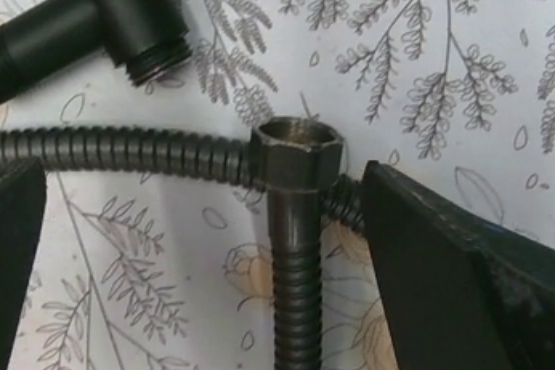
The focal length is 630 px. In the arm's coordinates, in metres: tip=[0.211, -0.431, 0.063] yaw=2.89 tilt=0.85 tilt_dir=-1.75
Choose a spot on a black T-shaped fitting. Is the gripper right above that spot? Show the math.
Black T-shaped fitting: at (116, 10)
Spot straight below the gripper: (213, 161)
Offset right in the picture ≈ -0.025 m
Offset up in the picture ≈ 0.042 m
Picture right, in the arm's axes = (cos(yaw), sin(yaw)) = (cos(2.89), sin(2.89)) = (-0.969, 0.249)
Picture up, in the arm's axes = (-sin(yaw), cos(yaw)) = (-0.249, -0.969)
Move = offset right · picture right + offset up · picture up = -0.025 · (-0.969, 0.249) + 0.042 · (-0.249, -0.969) = (0.014, -0.047) m
Goal = tip + move = (0.211, -0.431) + (0.014, -0.047) = (0.225, -0.478) m
Length of the move = √(0.014² + (-0.047)²) = 0.049 m
Lined up (within 0.02 m)? 0.049 ≥ 0.02, so no
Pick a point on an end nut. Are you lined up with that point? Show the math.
End nut: at (294, 151)
Spot straight below the gripper: (213, 161)
Offset right in the picture ≈ 0.021 m
Offset up in the picture ≈ 0.005 m
Picture right, in the arm's axes = (cos(yaw), sin(yaw)) = (cos(2.89), sin(2.89)) = (-0.969, 0.249)
Picture up, in the arm's axes = (-sin(yaw), cos(yaw)) = (-0.249, -0.969)
Move = offset right · picture right + offset up · picture up = 0.021 · (-0.969, 0.249) + 0.005 · (-0.249, -0.969) = (-0.022, 0.000) m
Goal = tip + move = (0.211, -0.431) + (-0.022, 0.000) = (0.189, -0.431) m
Length of the move = √((-0.022)² + 0.000²) = 0.022 m
Lined up (within 0.02 m)? 0.022 ≥ 0.02, so no
